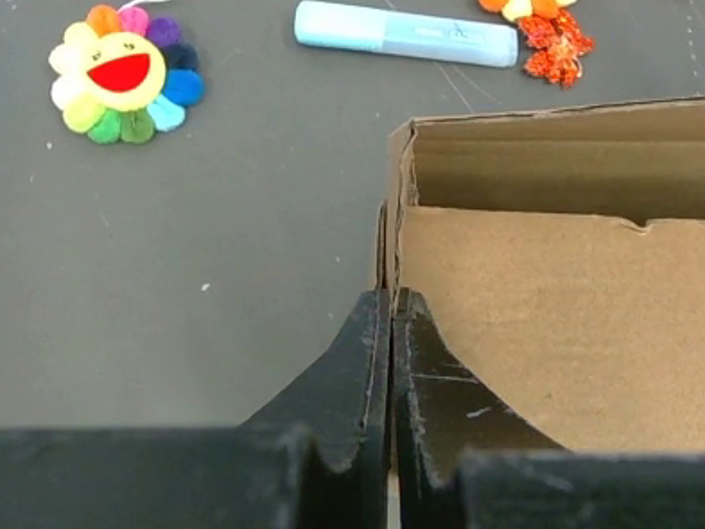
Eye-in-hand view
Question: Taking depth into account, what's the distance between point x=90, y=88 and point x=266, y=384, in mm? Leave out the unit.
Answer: 164

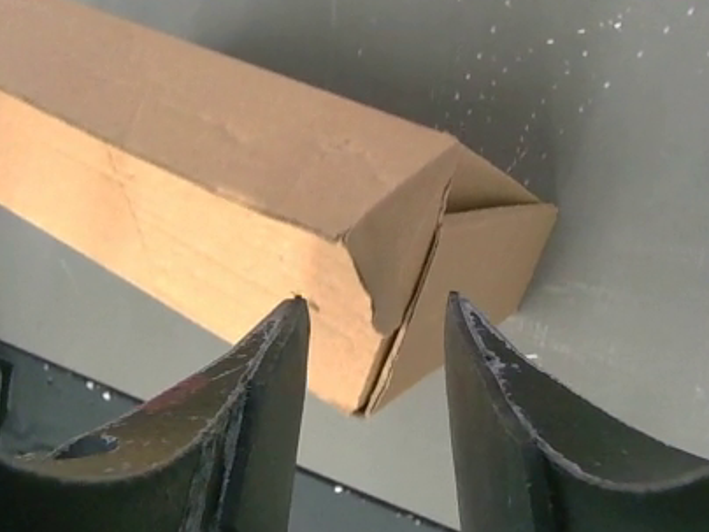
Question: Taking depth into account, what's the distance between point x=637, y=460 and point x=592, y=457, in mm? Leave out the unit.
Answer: 4

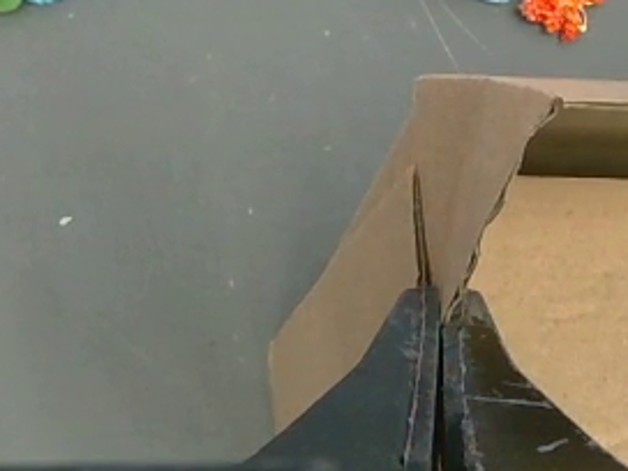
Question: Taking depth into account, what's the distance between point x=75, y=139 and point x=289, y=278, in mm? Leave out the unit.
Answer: 91

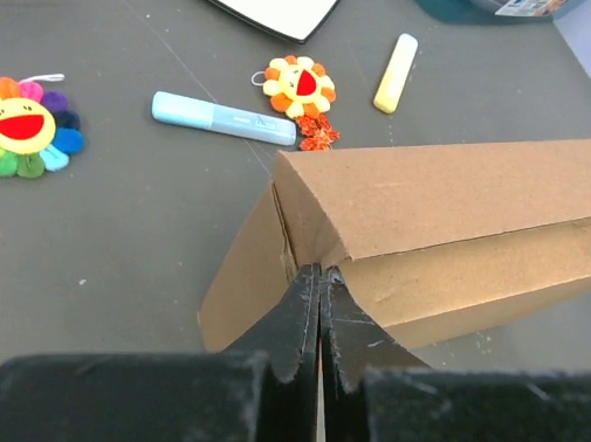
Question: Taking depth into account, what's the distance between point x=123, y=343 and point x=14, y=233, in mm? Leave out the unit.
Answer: 100

